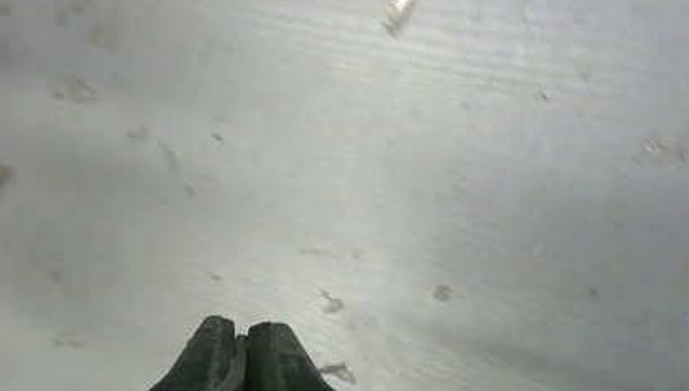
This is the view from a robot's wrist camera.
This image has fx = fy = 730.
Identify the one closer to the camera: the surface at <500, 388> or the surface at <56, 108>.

the surface at <500, 388>

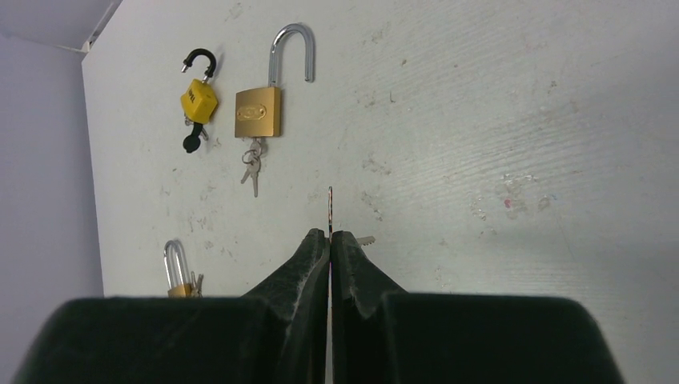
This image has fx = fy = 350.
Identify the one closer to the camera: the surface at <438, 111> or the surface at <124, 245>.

the surface at <438, 111>

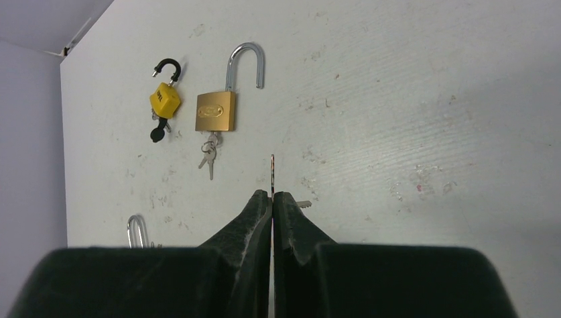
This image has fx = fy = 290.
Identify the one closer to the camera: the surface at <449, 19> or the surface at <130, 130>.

the surface at <449, 19>

